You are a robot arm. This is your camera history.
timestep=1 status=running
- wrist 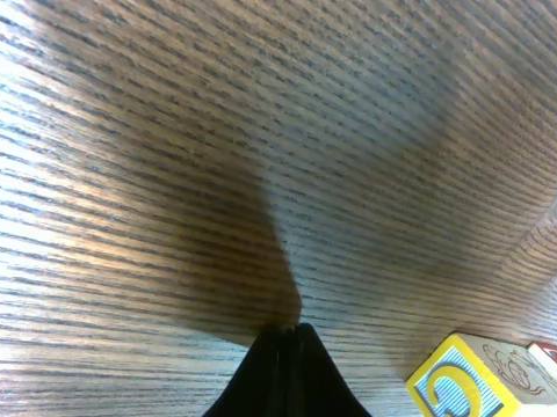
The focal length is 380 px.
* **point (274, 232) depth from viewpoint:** 8 cm
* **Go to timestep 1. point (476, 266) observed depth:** 11 cm
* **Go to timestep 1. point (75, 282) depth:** 7 cm
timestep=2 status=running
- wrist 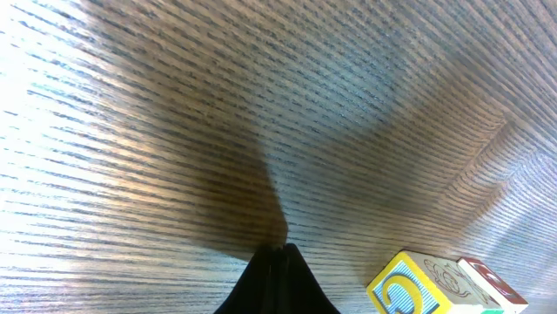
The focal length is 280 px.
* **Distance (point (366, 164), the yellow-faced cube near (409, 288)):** 7 cm
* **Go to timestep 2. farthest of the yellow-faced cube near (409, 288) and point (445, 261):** point (445, 261)
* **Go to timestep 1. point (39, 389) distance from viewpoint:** 8 cm
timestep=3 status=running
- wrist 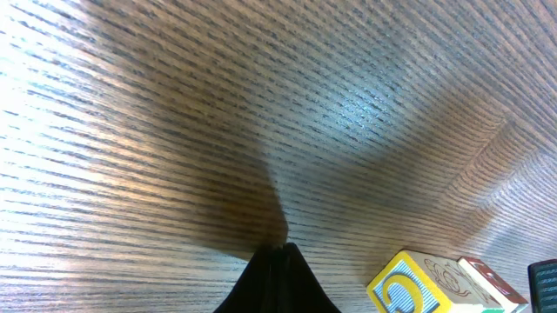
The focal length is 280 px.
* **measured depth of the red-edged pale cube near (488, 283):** 14 cm
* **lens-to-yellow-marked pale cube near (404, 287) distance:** 12 cm
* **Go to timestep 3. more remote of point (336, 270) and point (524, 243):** point (524, 243)
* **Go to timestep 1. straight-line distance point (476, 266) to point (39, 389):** 12 cm
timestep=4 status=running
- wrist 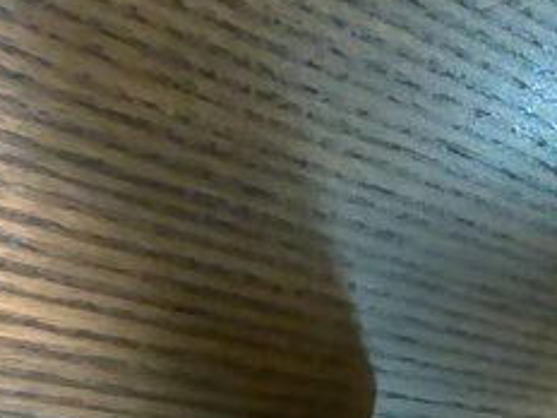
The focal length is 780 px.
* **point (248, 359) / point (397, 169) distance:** 3 cm
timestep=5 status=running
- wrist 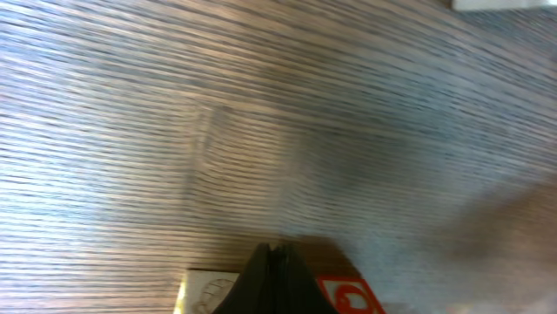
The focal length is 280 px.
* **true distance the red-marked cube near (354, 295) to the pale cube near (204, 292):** 7 cm
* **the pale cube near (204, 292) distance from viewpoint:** 11 cm
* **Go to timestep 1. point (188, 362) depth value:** 9 cm
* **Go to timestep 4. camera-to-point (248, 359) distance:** 9 cm
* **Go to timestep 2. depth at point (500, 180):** 13 cm
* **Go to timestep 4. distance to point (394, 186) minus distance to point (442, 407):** -2 cm
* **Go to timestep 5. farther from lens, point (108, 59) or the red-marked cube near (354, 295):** the red-marked cube near (354, 295)
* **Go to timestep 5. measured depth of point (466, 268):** 17 cm
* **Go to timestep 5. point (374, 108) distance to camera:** 11 cm
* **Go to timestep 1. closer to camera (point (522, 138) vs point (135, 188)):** point (135, 188)
